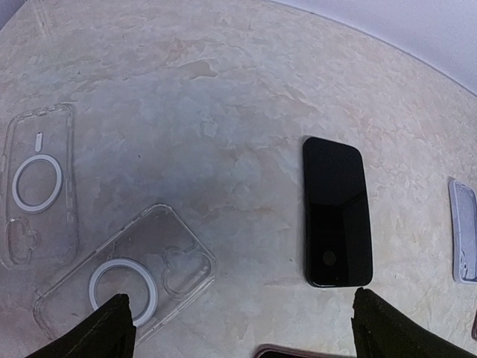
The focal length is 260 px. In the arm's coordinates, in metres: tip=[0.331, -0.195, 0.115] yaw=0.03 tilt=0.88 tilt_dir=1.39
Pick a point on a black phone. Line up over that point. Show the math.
Black phone: pixel (338, 253)
Where the gripper would land: (208, 297)
Offset right in the image ~ 0.118 m
Offset up in the image ~ 0.032 m
Image right, in the arm's axes = (cos(yaw), sin(yaw)) = (cos(0.03), sin(0.03)) = (1.000, 0.030)
Image up, in the arm's axes = (-sin(yaw), cos(yaw)) = (-0.030, 1.000)
Move = offset right * image right + offset up * image up = 0.118 * (1.000, 0.030) + 0.032 * (-0.030, 1.000) = (0.117, 0.036) m
Goal = tip + move = (0.331, -0.195) + (0.117, 0.036) = (0.448, -0.159) m
Length of the move = sqrt(0.117**2 + 0.036**2) = 0.122 m
Already lined up (within 0.02 m)? 0.122 >= 0.02, so no
